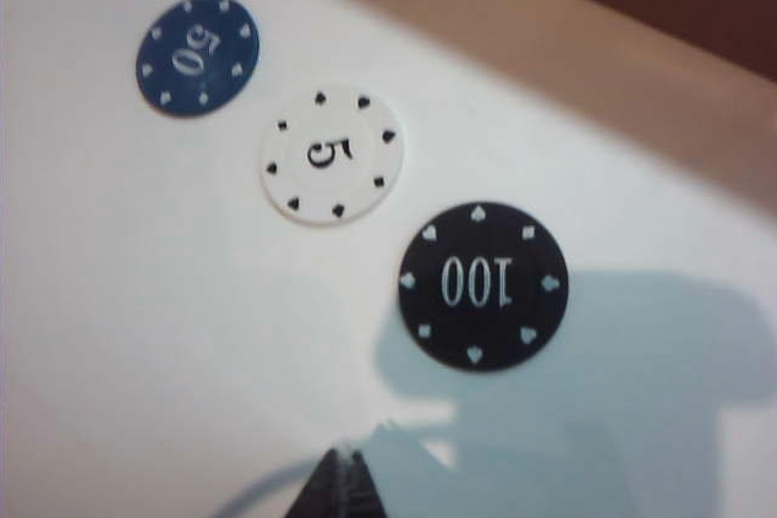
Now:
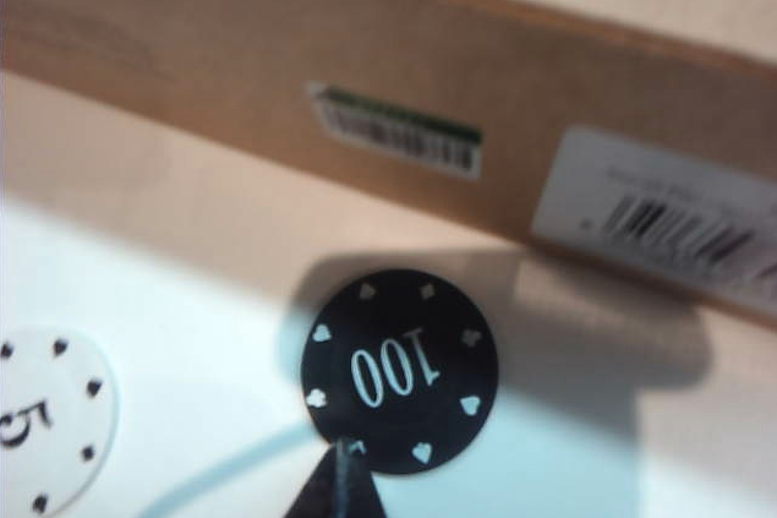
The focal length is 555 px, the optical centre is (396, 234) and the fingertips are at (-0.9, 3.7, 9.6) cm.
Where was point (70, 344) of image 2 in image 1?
[371, 102]
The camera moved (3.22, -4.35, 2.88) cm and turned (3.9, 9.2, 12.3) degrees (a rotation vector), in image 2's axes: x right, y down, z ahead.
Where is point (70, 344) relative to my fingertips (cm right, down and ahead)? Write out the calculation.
Same point in image 1: (371, 102)
Lens distortion: small
Corrected for the turn = (371, 102) rotated by (-3.9, -9.2, -12.3) degrees = (258, 156)
Shift in x = 258 - 70 = 188 px
Pixels from centre = 258 - 396 = -138 px
Depth = (focal length * move right - pixels from centre * move ahead) / shift = (555 * 3.22 - (-138) * 2.88) / 188 = (1787.1 - (-397.44)) / 188 = 2184.54 / 188 = 11.6 cm
Right of the camera = (x - centre x) * depth / focal length = (70 - 396) * 11.6 / 555 = -6.8 cm
Down from the camera = (y - centre y) * depth / focal length = (344 - 234) * 11.6 / 555 = 2.3 cm
Offset = (right, down, depth) - fingertips = (-6.8, 2.3, 11.6) - (-0.9, 3.7, 9.6) = (-5.9, -1.4, 2.0) cm
Between the fingers? no
